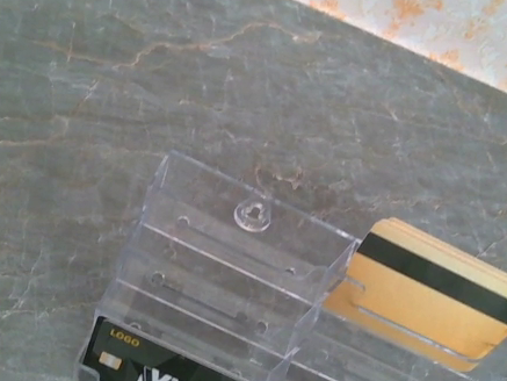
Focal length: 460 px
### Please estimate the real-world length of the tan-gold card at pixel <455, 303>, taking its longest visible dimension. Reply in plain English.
Maybe 3.4 inches.

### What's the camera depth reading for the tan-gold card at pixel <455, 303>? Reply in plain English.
Roughly 8.7 inches from the viewpoint.

